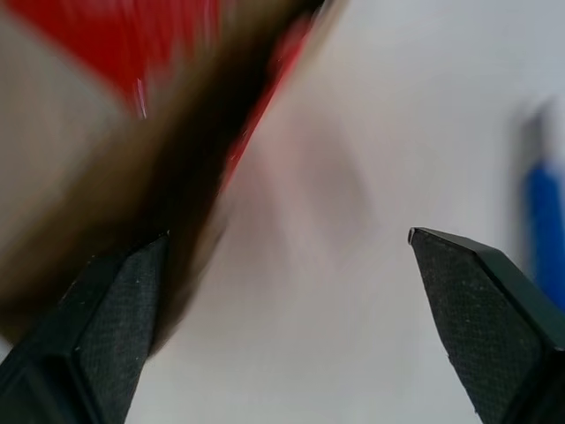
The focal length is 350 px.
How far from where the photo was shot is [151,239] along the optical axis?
86mm

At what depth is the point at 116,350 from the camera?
6.6cm

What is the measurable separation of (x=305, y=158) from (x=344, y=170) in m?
0.02

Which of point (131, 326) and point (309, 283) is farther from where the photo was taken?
point (309, 283)

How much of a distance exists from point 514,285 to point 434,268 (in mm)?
25

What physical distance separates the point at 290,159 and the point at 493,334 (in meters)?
0.10

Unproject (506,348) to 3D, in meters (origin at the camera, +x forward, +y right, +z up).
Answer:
(0.063, 0.042, -0.025)

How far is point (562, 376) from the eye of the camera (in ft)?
0.18

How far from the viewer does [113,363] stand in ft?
0.21

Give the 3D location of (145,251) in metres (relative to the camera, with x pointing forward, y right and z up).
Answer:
(0.081, -0.031, -0.009)

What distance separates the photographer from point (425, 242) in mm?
96

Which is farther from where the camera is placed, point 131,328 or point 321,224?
point 321,224

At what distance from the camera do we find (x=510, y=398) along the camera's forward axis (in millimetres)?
62

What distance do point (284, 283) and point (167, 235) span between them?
0.184 ft

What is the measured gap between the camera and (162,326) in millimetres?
102

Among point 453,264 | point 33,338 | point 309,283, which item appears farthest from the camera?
point 309,283

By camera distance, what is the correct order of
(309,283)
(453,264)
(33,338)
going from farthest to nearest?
1. (309,283)
2. (453,264)
3. (33,338)

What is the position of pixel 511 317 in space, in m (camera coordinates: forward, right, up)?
(0.062, 0.042, -0.019)

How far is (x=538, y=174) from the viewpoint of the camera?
0.474 feet

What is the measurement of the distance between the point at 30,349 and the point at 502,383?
0.270ft

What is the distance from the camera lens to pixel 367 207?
0.14 m

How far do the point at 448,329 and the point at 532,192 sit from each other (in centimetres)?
9.6
